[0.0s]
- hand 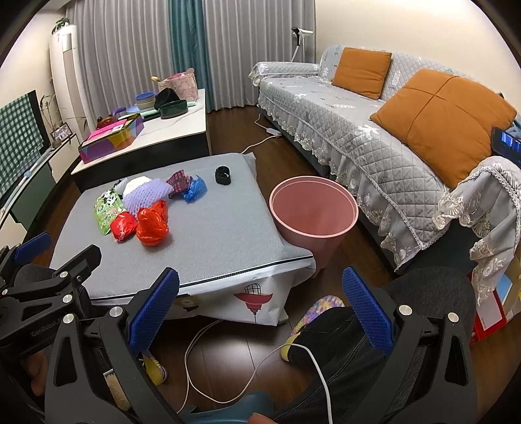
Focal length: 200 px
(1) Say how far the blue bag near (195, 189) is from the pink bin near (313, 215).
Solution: Roughly 0.414 m
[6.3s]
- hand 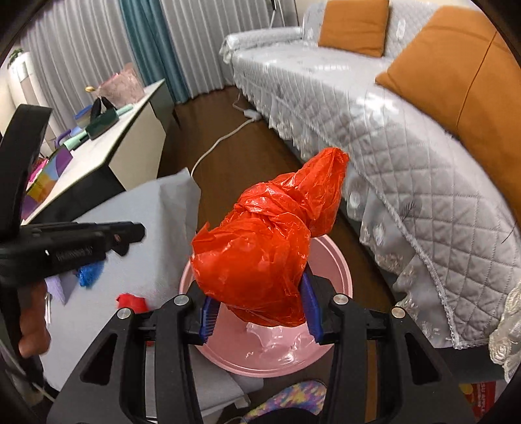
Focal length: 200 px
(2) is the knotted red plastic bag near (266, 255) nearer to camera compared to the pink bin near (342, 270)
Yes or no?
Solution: Yes
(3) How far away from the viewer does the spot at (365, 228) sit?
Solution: Roughly 0.387 m
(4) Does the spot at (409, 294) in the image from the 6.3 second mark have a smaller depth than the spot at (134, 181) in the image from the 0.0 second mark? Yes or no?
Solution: Yes
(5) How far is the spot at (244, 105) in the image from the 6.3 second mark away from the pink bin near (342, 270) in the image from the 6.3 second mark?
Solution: Roughly 1.466 m
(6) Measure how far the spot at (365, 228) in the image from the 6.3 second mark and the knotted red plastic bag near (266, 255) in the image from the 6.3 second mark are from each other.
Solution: Roughly 0.375 m
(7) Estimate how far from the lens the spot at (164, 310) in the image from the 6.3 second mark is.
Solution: Roughly 0.068 m
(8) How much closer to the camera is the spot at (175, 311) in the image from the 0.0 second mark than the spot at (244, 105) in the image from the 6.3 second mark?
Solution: 1.007 m
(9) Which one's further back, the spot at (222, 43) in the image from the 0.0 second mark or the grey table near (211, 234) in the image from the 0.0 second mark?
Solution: The spot at (222, 43) in the image from the 0.0 second mark
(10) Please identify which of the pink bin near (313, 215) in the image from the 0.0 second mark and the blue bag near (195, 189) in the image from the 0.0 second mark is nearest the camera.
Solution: The blue bag
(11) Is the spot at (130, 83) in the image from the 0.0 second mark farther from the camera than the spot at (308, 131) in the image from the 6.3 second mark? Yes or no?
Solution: Yes
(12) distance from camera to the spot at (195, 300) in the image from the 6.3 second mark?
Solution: Roughly 0.081 m
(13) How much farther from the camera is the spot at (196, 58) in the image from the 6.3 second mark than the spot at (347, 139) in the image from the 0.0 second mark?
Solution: 0.815 m
